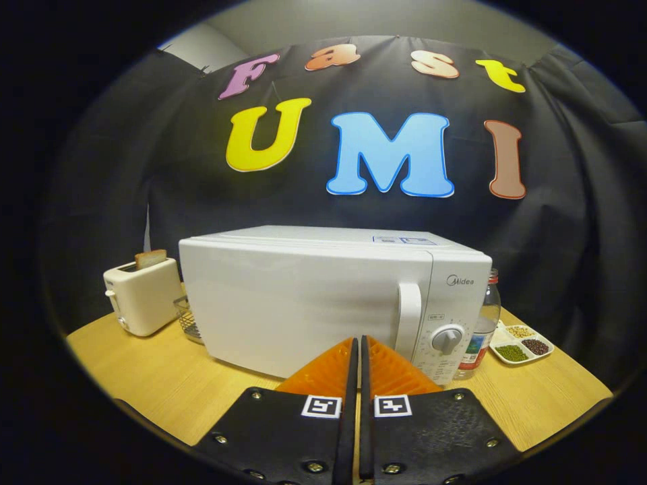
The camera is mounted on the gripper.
<question>Please identify which of the divided dish at pixel (521,343) and the bottle at pixel (483,323) is nearest the camera.</question>
<answer>That's the bottle.</answer>
<question>Which object lies further away from the lens, the dial at pixel (447,338) or the spot at pixel (216,312)?</question>
<answer>Farther: the spot at pixel (216,312)</answer>
<question>Which would the camera see as farther away: the microwave at pixel (331,296) or the spot at pixel (478,134)?</question>
<answer>The spot at pixel (478,134) lies farther out.</answer>
